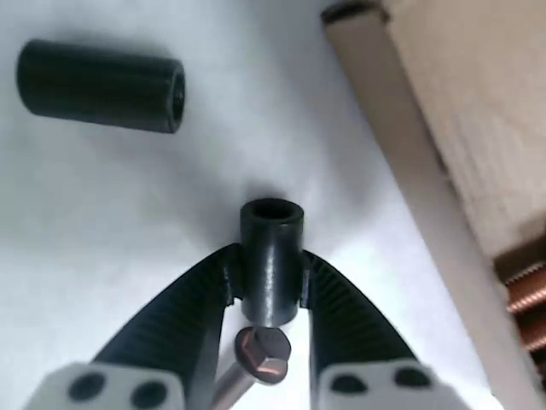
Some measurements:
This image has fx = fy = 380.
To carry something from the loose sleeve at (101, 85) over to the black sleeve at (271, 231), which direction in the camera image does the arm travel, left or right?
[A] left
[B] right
B
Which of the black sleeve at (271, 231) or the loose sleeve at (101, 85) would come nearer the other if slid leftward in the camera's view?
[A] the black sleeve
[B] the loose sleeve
A
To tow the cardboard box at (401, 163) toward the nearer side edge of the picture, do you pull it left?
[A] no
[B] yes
A
